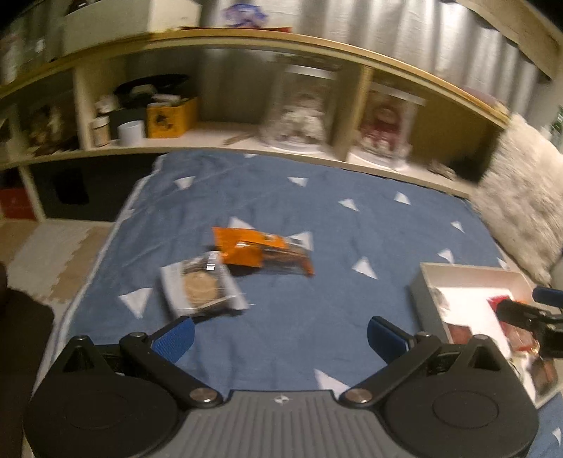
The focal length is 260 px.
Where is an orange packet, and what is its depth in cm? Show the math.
Pixel: (260, 251)
Edge pixels: (214, 243), (309, 256)
Size in pixels = sqrt((309 - 214)^2 + (256 - 243)^2) = 96 px
Physical size ≈ 12.7 cm
Depth = focal length * physical size / size in pixels = 260 * 12.7 / 96 = 34.4 cm
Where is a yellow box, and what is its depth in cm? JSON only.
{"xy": [171, 116], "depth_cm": 56.5}
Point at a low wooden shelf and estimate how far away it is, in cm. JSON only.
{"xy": [267, 39], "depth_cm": 39.9}
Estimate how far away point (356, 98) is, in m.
0.496
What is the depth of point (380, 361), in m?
0.291
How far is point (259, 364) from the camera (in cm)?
26.4
